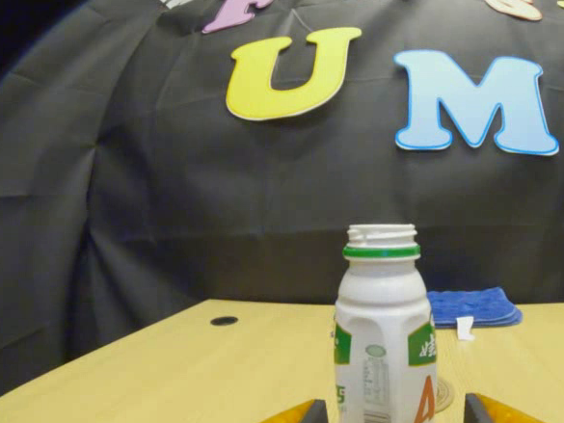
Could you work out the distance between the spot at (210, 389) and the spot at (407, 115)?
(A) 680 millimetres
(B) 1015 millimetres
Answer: A
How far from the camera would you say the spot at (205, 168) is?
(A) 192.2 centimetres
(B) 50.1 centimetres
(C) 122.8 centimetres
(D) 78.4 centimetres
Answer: D
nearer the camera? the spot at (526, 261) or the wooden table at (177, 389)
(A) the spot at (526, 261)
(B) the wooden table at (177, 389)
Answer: B
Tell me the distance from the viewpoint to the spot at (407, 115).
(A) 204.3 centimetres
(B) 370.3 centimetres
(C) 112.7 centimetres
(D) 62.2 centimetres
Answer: D
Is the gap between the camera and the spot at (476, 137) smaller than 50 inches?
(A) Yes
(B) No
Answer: A
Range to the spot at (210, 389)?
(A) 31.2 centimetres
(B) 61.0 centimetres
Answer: A
